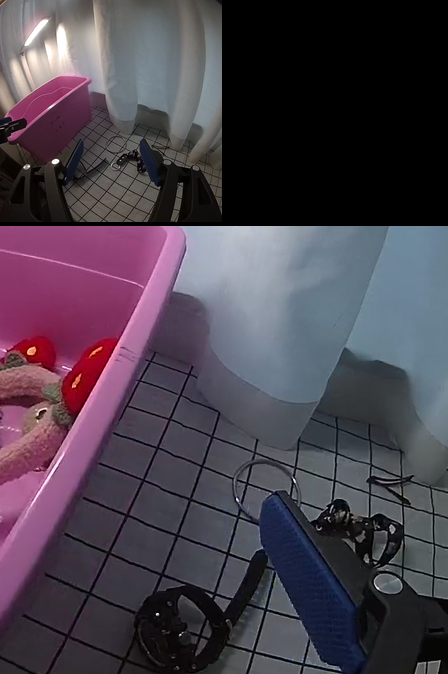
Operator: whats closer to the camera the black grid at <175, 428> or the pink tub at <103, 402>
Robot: pink tub
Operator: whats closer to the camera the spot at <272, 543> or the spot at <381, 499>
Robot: spot at <272, 543>
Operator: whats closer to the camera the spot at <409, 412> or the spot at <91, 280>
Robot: spot at <91, 280>
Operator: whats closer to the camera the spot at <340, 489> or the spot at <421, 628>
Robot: spot at <421, 628>
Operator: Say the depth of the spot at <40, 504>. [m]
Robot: 0.151
